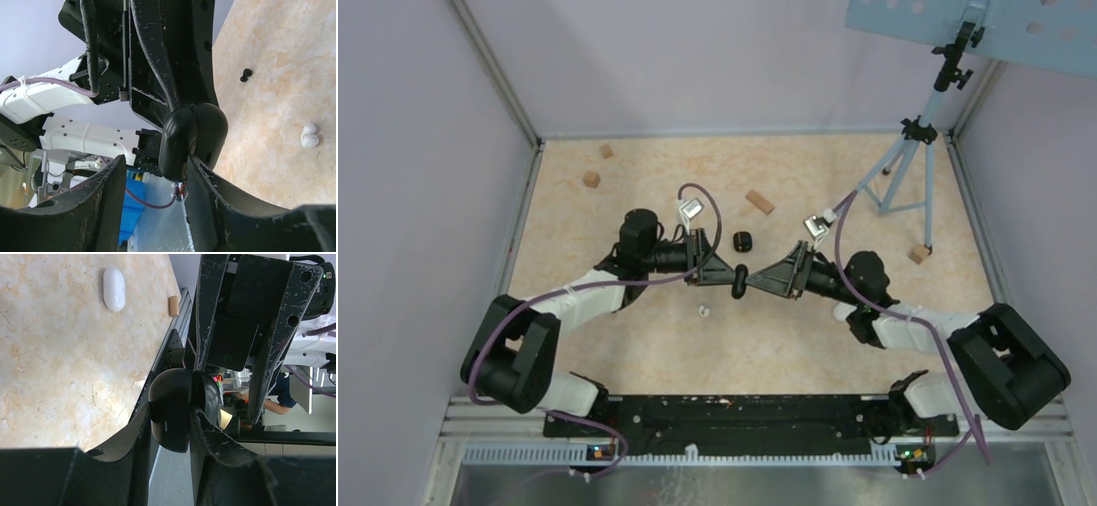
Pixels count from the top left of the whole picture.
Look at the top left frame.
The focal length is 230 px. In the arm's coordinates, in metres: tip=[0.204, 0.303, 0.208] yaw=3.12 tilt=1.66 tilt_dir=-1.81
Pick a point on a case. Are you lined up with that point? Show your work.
Case: at (192, 137)
Spot straight below the gripper: (162, 160)
Error right in the picture ≈ 0.026 m
Error up in the picture ≈ -0.001 m
Picture right, in the arm's axes = (cos(yaw), sin(yaw)) = (cos(3.12), sin(3.12)) = (-1.000, 0.022)
Picture up, in the arm's axes = (-sin(yaw), cos(yaw)) = (-0.022, -1.000)
Move = error right * picture right + error up * picture up = 0.026 * (-1.000, 0.022) + (-0.001) * (-0.022, -1.000) = (-0.026, 0.002) m
Target = tip + move = (0.204, 0.303) + (-0.026, 0.002) = (0.178, 0.305) m
Distance to move = sqrt((-0.026)^2 + 0.002^2) = 0.026 m
Lined up (within 0.02 m)? 0.026 >= 0.02, so no
